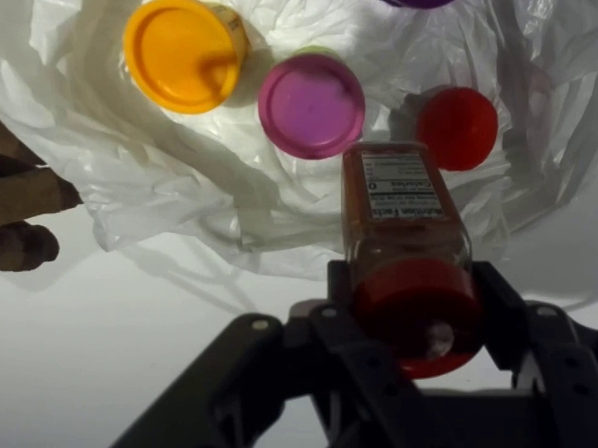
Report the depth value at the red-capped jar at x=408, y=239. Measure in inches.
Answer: 6.1
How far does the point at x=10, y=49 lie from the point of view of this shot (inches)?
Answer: 7.7
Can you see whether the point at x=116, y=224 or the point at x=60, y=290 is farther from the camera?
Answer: point at x=60, y=290
